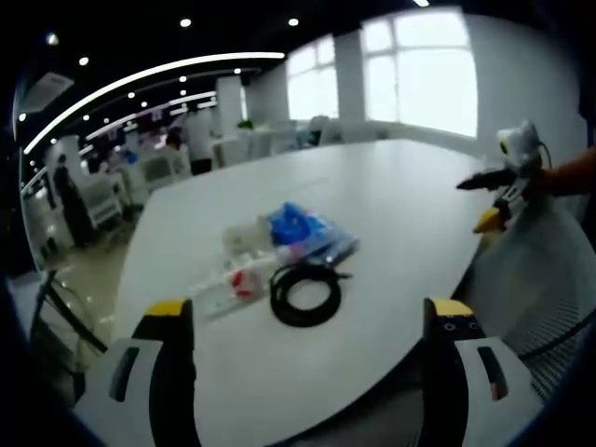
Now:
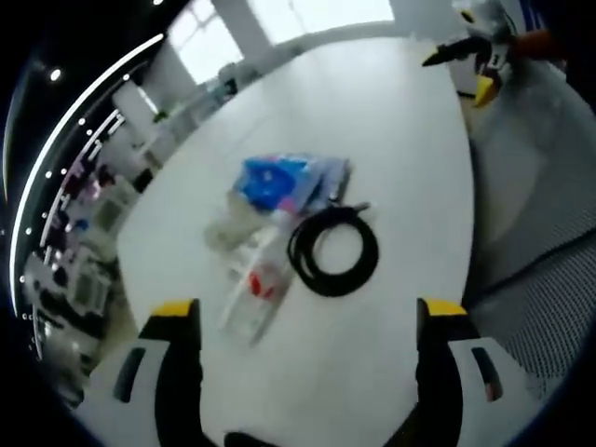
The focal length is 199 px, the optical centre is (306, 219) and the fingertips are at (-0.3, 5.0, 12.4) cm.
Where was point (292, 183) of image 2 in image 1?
[307, 235]
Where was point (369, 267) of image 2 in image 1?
[320, 318]
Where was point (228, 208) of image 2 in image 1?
[255, 227]
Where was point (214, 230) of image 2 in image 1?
[234, 233]
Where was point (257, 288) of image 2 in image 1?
[237, 283]
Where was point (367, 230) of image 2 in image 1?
[337, 294]
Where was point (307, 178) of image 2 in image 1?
[320, 238]
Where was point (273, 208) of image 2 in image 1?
[284, 244]
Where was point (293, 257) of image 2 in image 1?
[274, 284]
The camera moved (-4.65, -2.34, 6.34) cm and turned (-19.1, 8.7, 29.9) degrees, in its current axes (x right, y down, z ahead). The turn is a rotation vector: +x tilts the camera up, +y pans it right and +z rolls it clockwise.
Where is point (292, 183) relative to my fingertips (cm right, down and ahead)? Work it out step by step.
Match in image 1: (307, 235)
Lens distortion: small
With the camera's turn undone = (307, 235) rotated by (19.1, -8.7, -29.9) degrees = (268, 176)
Parallax in x = 268 - 292 = -24 px
Pixels from centre = 268 - 306 = -38 px
Depth = (focal length × move right - pixels from centre × move ahead) / parallax = (199 × (-4.65) - (-38) × 6.34) / (-24) = (-925.35 - (-240.92)) / (-24) = -684.43 / (-24) = 28.5 cm
Right of the camera = (x - centre x) × depth / focal length = (292 - 306) × 28.5 / 199 = -2.0 cm
Down from the camera = (y - centre y) × depth / focal length = (183 - 219) × 28.5 / 199 = -5.2 cm
Offset = (right, down, depth) - fingertips = (-2.0, -5.2, 28.5) - (-0.3, 5.0, 12.4) = (-1.7, -10.2, 16.1) cm
Between the fingers? no
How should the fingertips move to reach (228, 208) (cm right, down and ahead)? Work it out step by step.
Match in image 1: (255, 227)
Lens distortion: too large to triangulate
Depth by eye ≈ 25.5 cm
Right of the camera ≈ -10.6 cm
Down from the camera ≈ -1.5 cm
Offset = (right, down, depth) - fingertips = (-10.6, -1.5, 25.5) - (-0.3, 5.0, 12.4) = (-10.3, -6.5, 13.1) cm
Between the fingers? no
